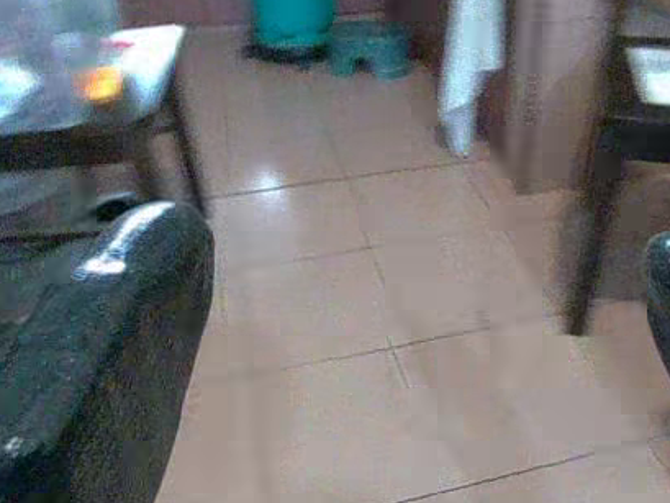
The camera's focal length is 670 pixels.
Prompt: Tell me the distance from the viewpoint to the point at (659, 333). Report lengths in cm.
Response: ~10.2 cm

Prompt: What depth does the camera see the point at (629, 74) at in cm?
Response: ~98.6 cm

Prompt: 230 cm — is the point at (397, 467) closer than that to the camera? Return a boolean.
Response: true

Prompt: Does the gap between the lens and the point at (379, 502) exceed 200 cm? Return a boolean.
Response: false

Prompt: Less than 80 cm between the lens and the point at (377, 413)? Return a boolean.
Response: false

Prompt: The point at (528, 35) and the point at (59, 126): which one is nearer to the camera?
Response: the point at (59, 126)

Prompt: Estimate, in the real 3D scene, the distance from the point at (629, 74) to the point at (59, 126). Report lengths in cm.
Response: ~84.0 cm

